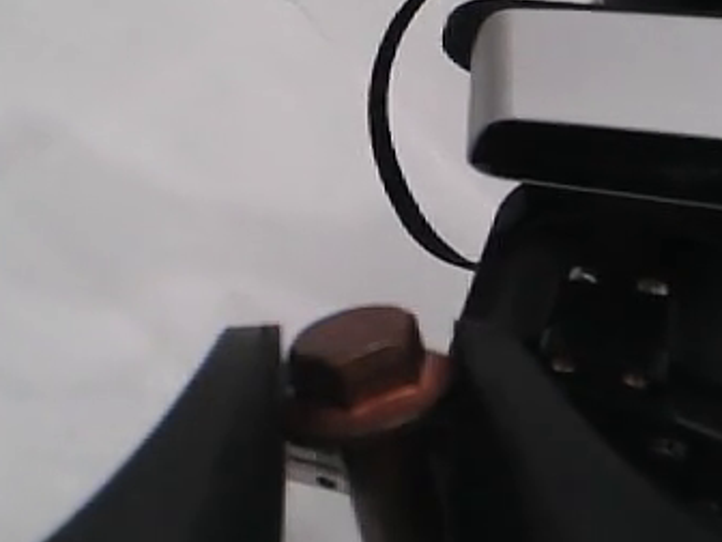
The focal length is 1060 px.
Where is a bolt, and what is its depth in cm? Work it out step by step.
Location: (362, 353)
Opposite edges: (290, 378), (420, 335)
Apparent span = √((420 − 290)² + (378 − 335)²) = 137 px
Real span ≈ 1.4 cm
Distance = focal length × real span ÷ apparent span = 1060 × 1.4 ÷ 137 = 10.8 cm
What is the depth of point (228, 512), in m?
0.080
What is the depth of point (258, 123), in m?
0.685
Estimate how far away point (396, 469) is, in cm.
10.8
